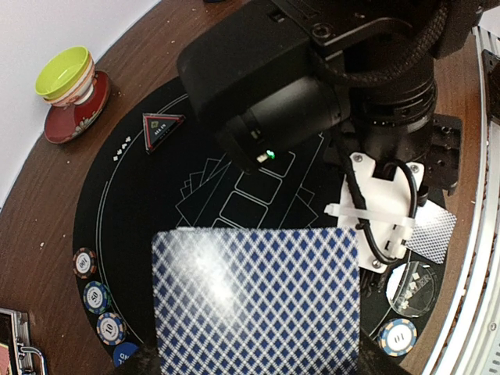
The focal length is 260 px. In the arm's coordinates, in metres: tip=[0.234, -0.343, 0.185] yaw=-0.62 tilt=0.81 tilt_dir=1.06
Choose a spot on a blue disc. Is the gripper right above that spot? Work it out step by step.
Blue disc: pixel (126, 349)
Spot straight below the gripper: (259, 330)
Offset right in the picture ≈ -0.173 m
Offset up in the picture ≈ -0.062 m
Picture right, in the arm's axes = (cos(yaw), sin(yaw)) = (cos(-0.62), sin(-0.62)) = (0.814, -0.581)
Picture up, in the arm's axes = (-sin(yaw), cos(yaw)) = (0.581, 0.814)
Move = offset right × picture right + offset up × picture up = -0.173 × (0.814, -0.581) + (-0.062) × (0.581, 0.814) = (-0.177, 0.050) m
New position = tip + move = (0.234, -0.343) + (-0.177, 0.050) = (0.057, -0.293) m
Distance to move = √((-0.177)² + 0.050²) = 0.184 m
Lined up (within 0.02 m)? 0.184 ≥ 0.02, so no
